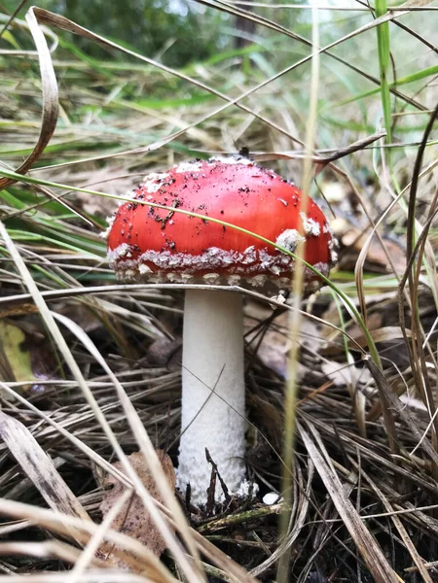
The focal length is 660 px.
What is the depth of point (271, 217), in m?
0.205
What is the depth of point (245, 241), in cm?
19.9
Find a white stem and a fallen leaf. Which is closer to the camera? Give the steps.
White stem: at (211, 393), depth ~ 24.0 cm
Fallen leaf: at (134, 504), depth ~ 20.6 cm
Depths: 20.6 < 24.0
Answer: fallen leaf
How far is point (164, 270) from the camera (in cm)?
20.6
